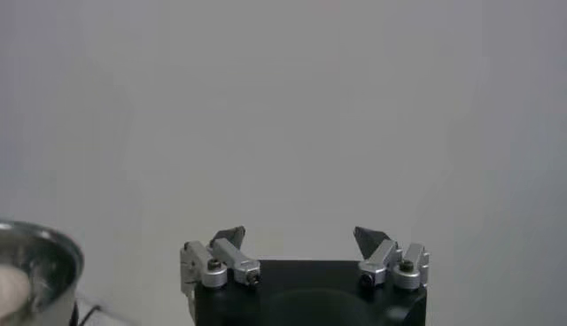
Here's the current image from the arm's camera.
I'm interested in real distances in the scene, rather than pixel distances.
- What is the direct line distance between pixel (x=64, y=83) and pixel (x=510, y=284)?
- 80.6 cm
- How much is the distance from pixel (x=134, y=270) to pixel (x=141, y=285)?
- 3.1 cm
- am i right that pixel (x=64, y=83) is further from camera than pixel (x=255, y=151)
Reply YES or NO.
- YES
- Guess how far pixel (x=104, y=176) is from the lens.
- 53.9 cm
- What's the range from the camera to pixel (x=134, y=270)?
- 53.4 cm
